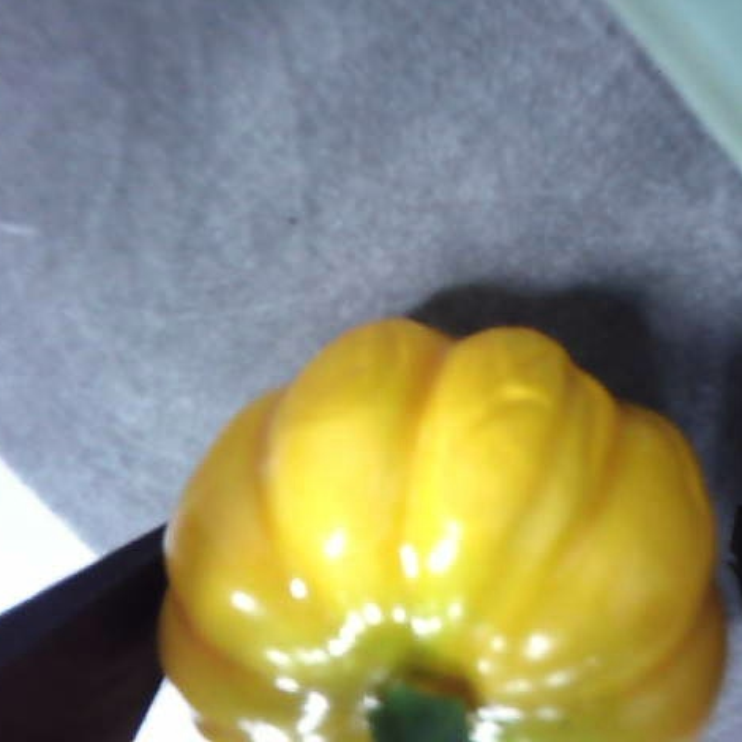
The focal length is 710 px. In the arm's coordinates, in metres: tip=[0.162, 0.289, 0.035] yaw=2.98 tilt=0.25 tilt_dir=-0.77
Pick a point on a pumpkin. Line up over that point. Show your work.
Pumpkin: at (449, 523)
Going straight down, the gripper lands at: (474, 531)
Gap right in the image ≈ 0.005 m, after correcting for the viewing angle (in raw pixels, the point is left of the landing spot)
Gap up in the image ≈ 0.021 m
Image right, in the arm's axes = (cos(yaw), sin(yaw)) = (cos(2.98), sin(2.98)) = (-0.987, 0.161)
Image up, in the arm's axes = (-sin(yaw), cos(yaw)) = (-0.161, -0.987)
Move = gap right × image right + gap up × image up = 0.005 × (-0.987, 0.161) + 0.021 × (-0.161, -0.987) = (-0.008, -0.020) m
Target = tip + move = (0.162, 0.289) + (-0.008, -0.020) = (0.154, 0.269) m
Distance to move = √((-0.008)² + (-0.020)²) = 0.022 m
Lined up already (within 0.02 m)? 0.022 ≥ 0.02, so no
